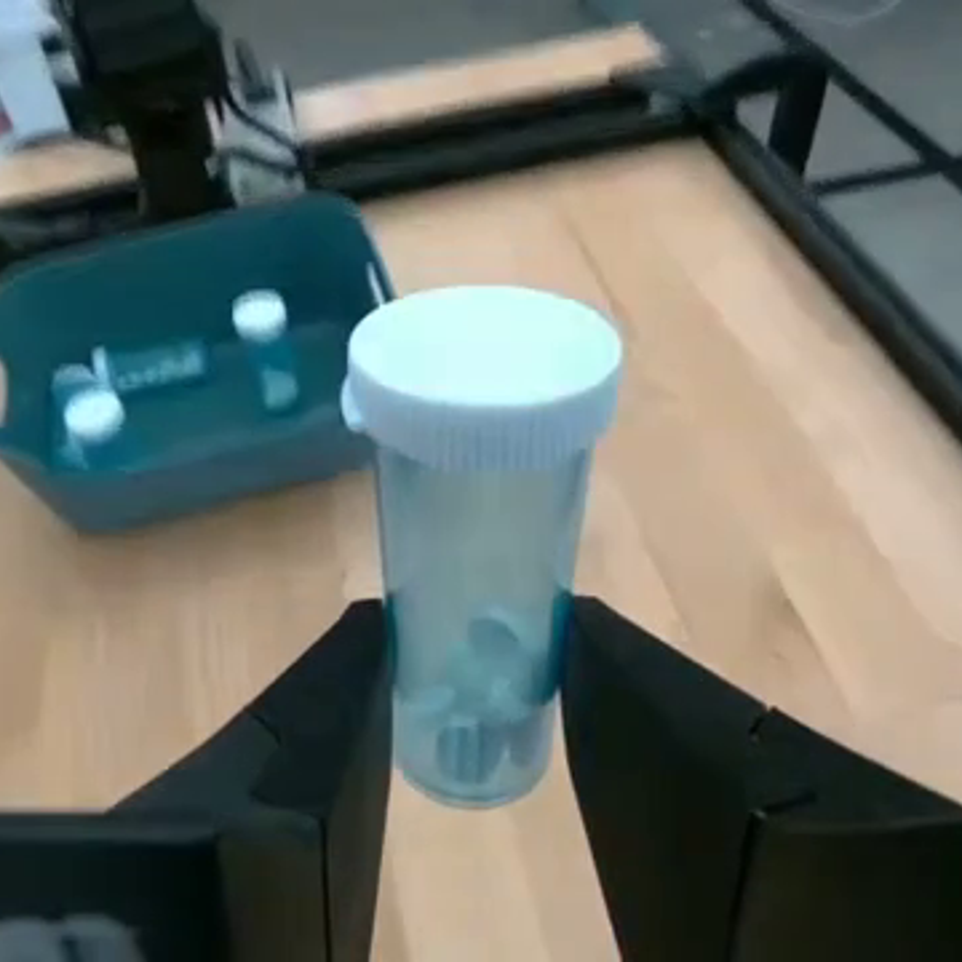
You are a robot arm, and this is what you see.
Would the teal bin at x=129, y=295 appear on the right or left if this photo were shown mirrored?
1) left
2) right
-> 2
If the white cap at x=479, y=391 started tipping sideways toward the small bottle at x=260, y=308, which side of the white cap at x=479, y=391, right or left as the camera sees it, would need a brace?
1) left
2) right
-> 1
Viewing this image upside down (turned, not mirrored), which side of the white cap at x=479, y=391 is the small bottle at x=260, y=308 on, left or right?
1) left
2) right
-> 2
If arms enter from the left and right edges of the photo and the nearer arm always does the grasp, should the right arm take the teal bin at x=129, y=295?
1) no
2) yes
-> 1
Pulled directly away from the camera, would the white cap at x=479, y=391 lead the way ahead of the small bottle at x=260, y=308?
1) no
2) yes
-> 1
